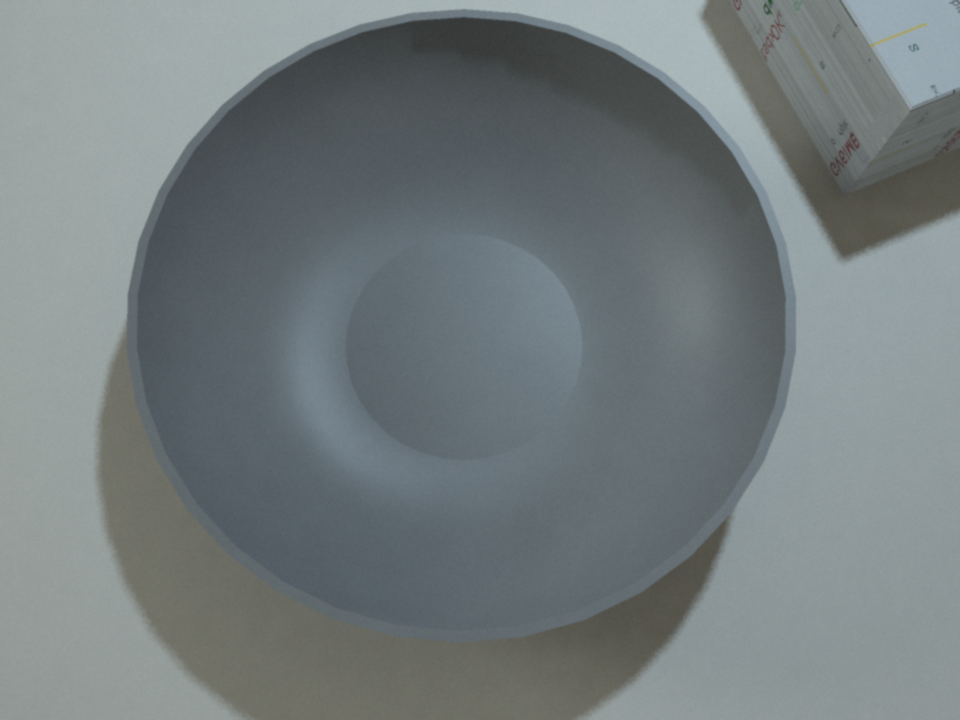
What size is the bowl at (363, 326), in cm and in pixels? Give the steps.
Real size ≈ 19.5 cm
Edge pixels: (127, 326), (795, 326)
Apparent size = 795 - 127 = 668 px
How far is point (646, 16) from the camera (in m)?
0.385
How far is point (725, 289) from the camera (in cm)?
32.3
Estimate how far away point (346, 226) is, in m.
0.351
